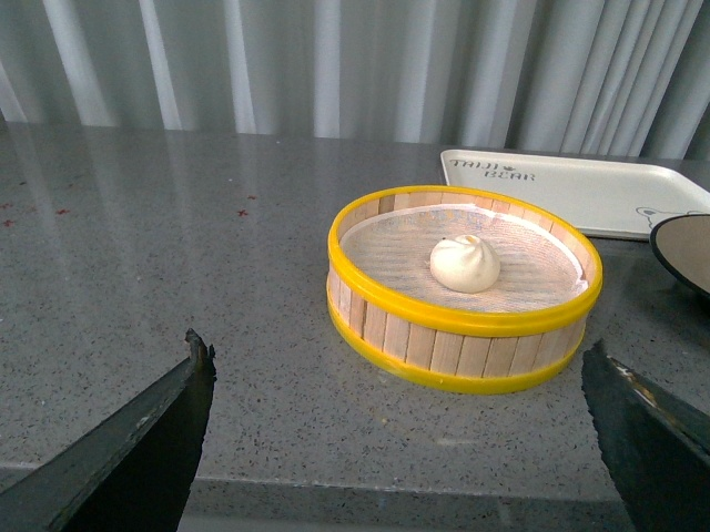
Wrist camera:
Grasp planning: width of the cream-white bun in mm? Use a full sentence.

The cream-white bun is approximately 56mm in width.

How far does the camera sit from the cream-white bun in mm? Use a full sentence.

From where the picture was taken, the cream-white bun is about 346mm away.

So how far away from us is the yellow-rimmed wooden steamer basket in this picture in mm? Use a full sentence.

Looking through the camera, the yellow-rimmed wooden steamer basket is about 285mm away.

